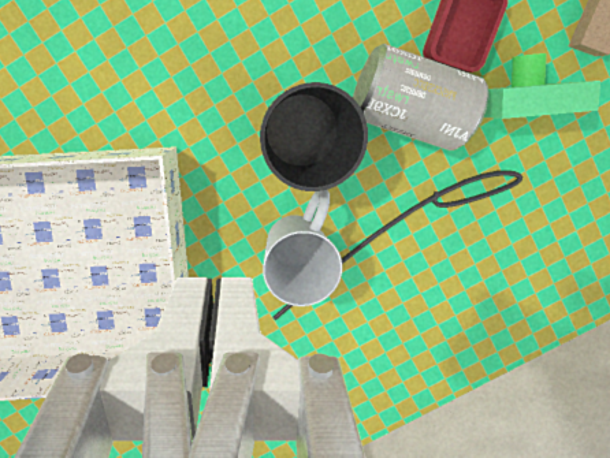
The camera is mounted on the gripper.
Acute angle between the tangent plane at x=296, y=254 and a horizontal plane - 0 degrees
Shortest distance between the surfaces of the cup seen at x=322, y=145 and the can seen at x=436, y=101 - 0.7 centimeters
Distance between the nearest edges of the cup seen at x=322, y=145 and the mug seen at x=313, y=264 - 1.1 centimeters
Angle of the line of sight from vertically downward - 17 degrees
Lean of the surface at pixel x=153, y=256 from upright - 90 degrees
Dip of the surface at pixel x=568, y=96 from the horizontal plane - 0 degrees
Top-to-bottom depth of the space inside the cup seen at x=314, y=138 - 10.0 centimeters
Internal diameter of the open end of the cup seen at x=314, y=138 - 8.5 centimeters
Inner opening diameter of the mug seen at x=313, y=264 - 7.2 centimeters
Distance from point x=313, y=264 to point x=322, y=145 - 13.1 centimeters
